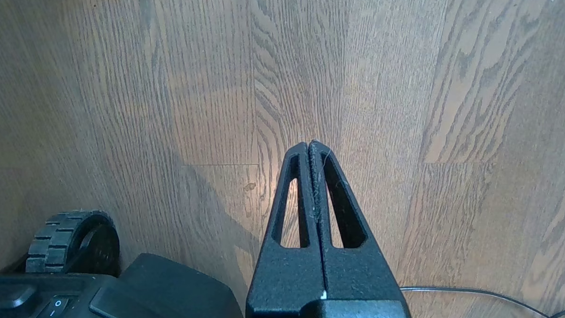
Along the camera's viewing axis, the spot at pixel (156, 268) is 46.5 cm out.
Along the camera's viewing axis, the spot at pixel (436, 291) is 56.2 cm out.
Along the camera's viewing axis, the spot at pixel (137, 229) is 52.4 cm out.
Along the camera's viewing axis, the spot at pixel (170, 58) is 41.1 cm out.
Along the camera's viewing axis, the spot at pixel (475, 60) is 40.4 cm out.
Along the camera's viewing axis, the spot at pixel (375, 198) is 48.5 cm out.
